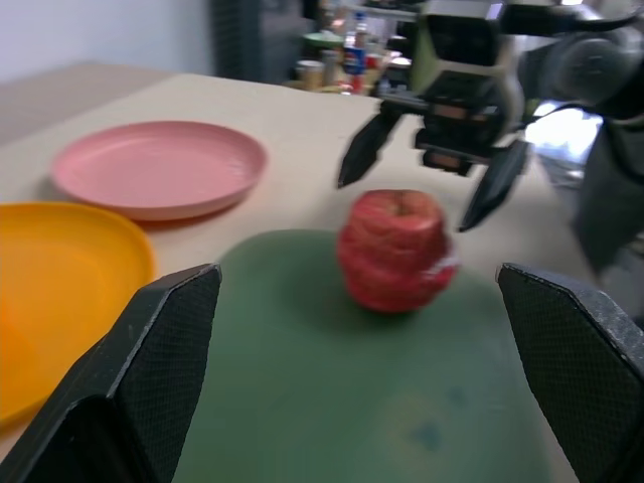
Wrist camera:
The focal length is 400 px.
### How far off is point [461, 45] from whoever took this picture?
approximately 21.5 cm

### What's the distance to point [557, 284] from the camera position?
approximately 7.7 cm

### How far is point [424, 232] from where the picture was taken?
approximately 21.9 cm

